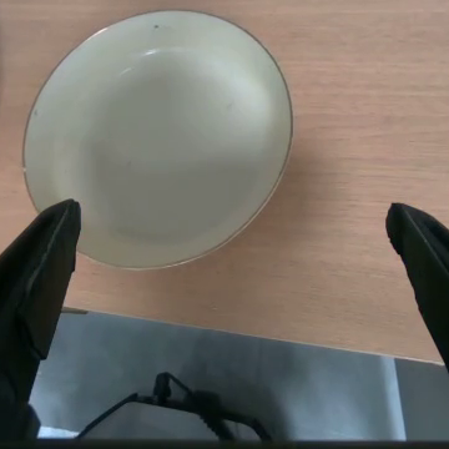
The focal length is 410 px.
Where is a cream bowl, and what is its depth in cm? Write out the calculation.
Position in the image: (160, 130)
Opposite edges: (74, 51), (246, 223)
Apparent span = sqrt((246 - 74)^2 + (223 - 51)^2) = 243 px
True span: about 13.9 cm
Depth = focal length * true span / apparent span = 410 * 13.9 / 243 = 23.5 cm
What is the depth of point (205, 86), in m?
0.233
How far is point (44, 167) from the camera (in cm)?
22.6
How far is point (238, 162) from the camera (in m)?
0.228
